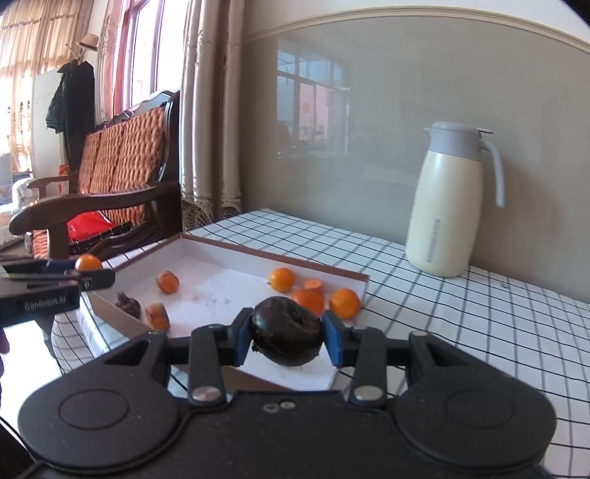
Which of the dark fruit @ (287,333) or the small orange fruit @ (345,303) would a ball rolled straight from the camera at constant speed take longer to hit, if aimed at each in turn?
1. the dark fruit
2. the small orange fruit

2

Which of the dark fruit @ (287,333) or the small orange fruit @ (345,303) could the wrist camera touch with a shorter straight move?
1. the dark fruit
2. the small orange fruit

1

